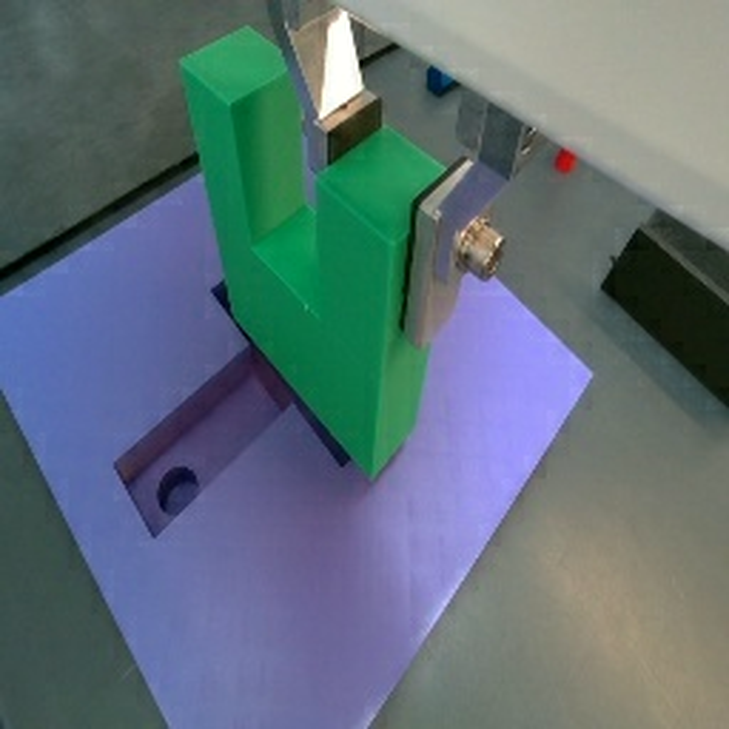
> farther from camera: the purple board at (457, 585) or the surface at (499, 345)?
the surface at (499, 345)
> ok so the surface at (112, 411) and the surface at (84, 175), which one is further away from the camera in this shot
the surface at (84, 175)
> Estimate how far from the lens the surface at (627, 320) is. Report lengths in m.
0.337 m
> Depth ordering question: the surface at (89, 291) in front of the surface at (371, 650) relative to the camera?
no
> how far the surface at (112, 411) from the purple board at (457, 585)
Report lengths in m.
0.166 m
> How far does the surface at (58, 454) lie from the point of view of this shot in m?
0.195 m
